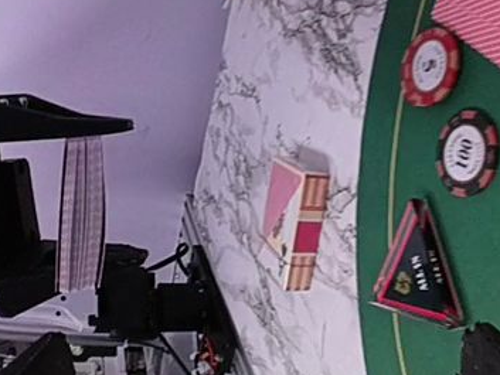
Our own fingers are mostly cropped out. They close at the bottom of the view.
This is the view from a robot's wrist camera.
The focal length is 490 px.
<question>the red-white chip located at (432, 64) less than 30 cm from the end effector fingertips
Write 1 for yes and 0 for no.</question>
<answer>1</answer>
